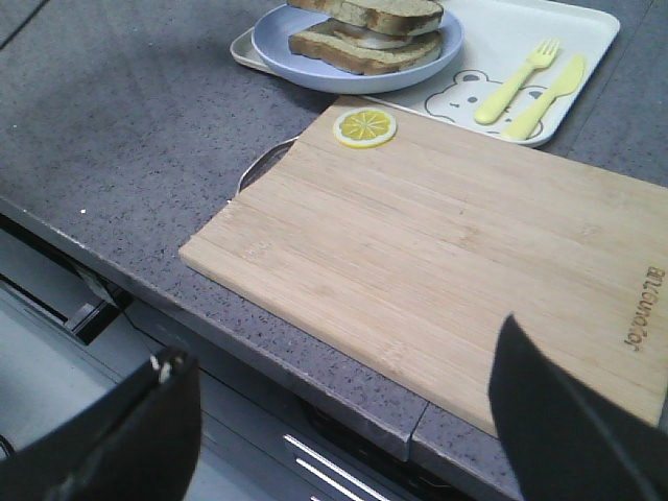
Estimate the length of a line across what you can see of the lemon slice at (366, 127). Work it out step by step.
Actual size ~ 5.8 cm
Opposite edges: (333, 127), (396, 127)
Apparent size = 396 - 333 = 63 px
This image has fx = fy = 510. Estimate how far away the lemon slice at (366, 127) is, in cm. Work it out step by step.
Distance = focal length * actual size / apparent size = 510 * 5.8 / 63 = 47.0 cm
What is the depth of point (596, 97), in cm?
50.4
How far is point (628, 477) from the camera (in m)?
0.064
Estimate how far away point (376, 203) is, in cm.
41.4
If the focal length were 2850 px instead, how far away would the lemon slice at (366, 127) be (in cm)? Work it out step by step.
Distance = focal length * actual size / apparent size = 2850 * 5.8 / 63 = 262.4 cm
